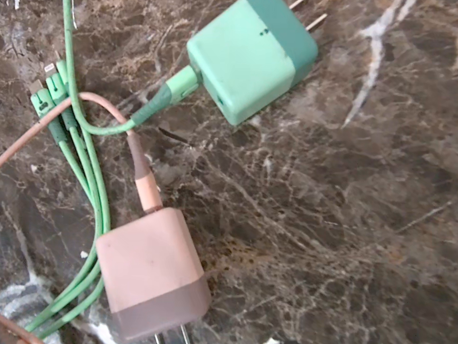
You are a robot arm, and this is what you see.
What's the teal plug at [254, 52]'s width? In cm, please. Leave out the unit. 4.7
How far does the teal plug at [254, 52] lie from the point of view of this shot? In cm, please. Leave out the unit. 13.7
